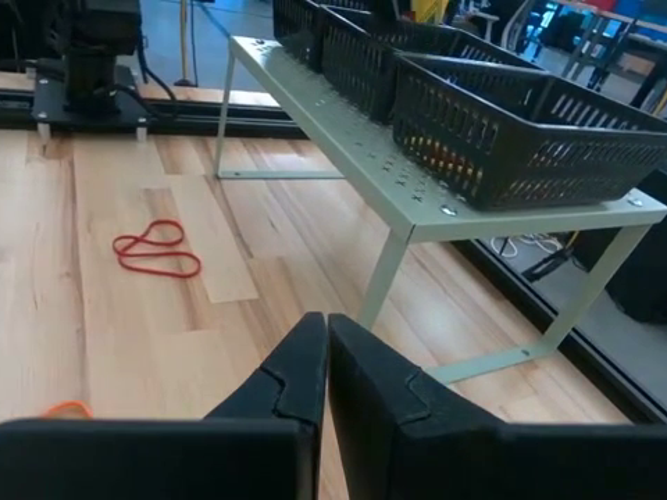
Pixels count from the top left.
[INFO] point column 549, row 257 depth estimate: 2.208 metres.
[INFO] point column 131, row 217 camera range: 0.410 metres.
[INFO] distance between point column 567, row 200 and point column 651, row 46: 3.370 metres.
[INFO] camera depth of point column 651, row 46: 2.888 metres.
